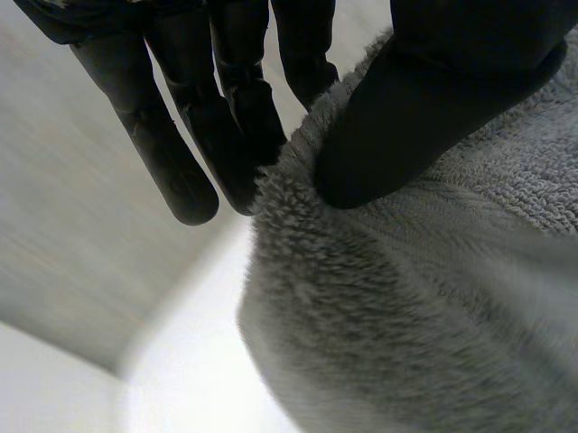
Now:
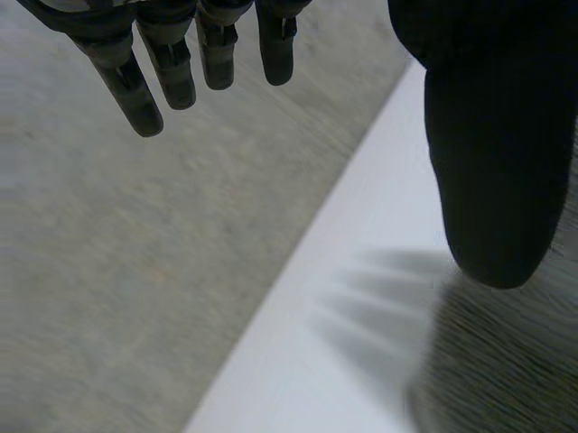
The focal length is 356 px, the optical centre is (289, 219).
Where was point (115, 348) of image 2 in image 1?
[113, 267]
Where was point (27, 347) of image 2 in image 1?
[39, 258]
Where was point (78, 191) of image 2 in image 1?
[91, 131]
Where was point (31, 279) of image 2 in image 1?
[45, 201]
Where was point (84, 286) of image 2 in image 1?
[91, 213]
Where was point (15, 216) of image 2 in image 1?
[34, 146]
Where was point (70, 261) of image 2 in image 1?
[81, 190]
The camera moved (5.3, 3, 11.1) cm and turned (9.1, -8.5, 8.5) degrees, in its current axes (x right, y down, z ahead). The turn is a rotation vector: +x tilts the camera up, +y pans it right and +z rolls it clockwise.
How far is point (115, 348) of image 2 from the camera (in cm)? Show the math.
Same point in image 1: (113, 267)
Lens distortion: small
Without the rotation = (113, 267) rotated by (-9.1, 8.5, -8.5) degrees = (182, 343)
Disparity in x = 182 - 115 = 67 px
Pixels from centre = 182 - 289 = -107 px
Depth = (focal length * move right - pixels from centre * move ahead) / disparity = (356 * 5.3 - (-107) * 11.1) / 67 = (1886.8 - (-1187.7)) / 67 = 3074.5 / 67 = 45.9 cm
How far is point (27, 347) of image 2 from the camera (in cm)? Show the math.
Same point in image 1: (39, 258)
Lens distortion: small
Without the rotation = (39, 258) rotated by (-9.1, 8.5, -8.5) degrees = (115, 342)
Disparity in x = 115 - 27 = 88 px
Pixels from centre = 115 - 289 = -174 px
Depth = (focal length * move right - pixels from centre * move ahead) / disparity = (356 * 5.3 - (-174) * 11.1) / 88 = (1886.8 - (-1931.4)) / 88 = 3818.2 / 88 = 43.4 cm
